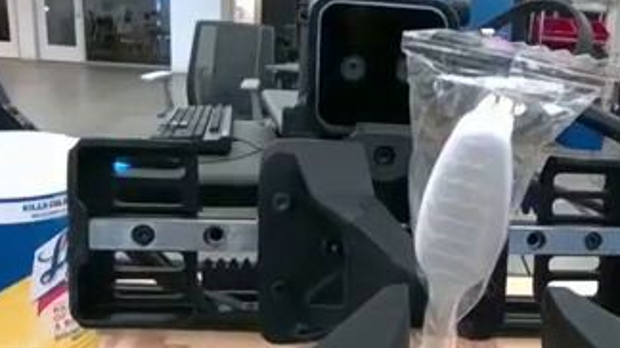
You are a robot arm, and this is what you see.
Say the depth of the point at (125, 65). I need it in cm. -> 587.3cm
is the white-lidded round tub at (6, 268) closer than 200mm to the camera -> nope
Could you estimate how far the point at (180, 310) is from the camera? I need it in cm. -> 20.3cm
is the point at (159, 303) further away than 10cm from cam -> yep
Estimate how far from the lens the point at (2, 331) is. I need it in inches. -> 20.2in
